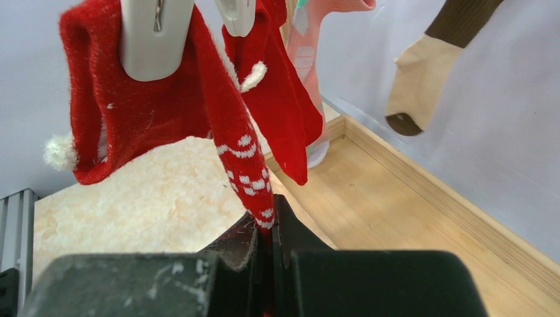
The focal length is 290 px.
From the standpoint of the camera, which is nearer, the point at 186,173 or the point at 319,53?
the point at 186,173

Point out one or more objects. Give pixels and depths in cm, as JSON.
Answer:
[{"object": "white clip", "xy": [155, 39], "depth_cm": 7.5}]

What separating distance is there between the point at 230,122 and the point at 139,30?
32 millimetres

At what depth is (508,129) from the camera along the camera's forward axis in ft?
1.390

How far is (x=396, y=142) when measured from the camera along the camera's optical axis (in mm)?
627

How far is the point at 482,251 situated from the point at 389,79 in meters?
0.355

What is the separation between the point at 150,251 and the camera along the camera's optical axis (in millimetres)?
509

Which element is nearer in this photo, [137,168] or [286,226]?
[286,226]

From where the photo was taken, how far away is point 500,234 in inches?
16.48

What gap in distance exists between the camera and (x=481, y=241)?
0.450 m

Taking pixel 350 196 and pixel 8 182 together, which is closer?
pixel 350 196

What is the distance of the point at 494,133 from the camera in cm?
44.3

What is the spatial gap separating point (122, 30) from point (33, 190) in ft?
2.566

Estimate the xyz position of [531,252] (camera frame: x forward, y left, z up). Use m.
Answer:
(0.392, -0.349, -0.128)

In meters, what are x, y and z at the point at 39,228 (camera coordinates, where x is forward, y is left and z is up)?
(0.565, 0.482, -0.137)

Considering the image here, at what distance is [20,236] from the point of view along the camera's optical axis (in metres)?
0.553

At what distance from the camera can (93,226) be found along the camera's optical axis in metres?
0.555

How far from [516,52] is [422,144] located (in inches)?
9.03
